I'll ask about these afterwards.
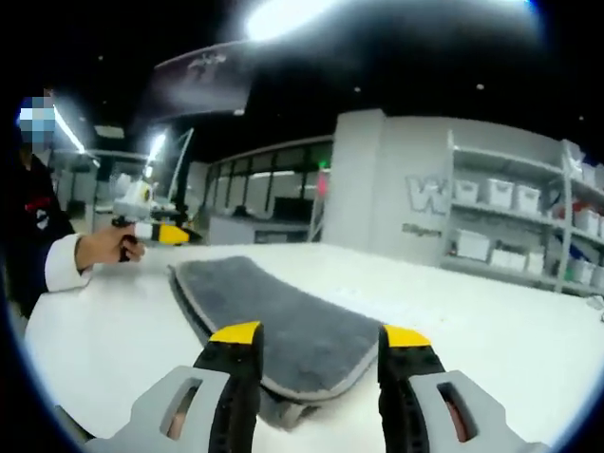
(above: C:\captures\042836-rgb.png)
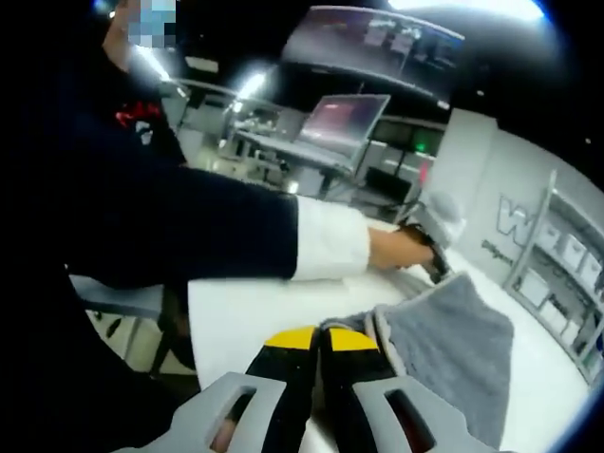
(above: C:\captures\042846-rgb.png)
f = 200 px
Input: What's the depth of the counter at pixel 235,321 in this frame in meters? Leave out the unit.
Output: 0.13
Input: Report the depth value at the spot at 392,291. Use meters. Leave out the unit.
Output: 0.26
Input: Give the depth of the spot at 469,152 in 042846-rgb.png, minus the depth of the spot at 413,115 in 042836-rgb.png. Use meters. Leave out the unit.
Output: -0.43
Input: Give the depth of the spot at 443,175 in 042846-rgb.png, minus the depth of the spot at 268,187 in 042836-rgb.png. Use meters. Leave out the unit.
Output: -2.53
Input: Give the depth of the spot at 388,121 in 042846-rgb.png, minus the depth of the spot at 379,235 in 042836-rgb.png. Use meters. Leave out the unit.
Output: 1.18
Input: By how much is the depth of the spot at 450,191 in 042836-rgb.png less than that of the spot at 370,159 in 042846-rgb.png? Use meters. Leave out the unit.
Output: 2.65
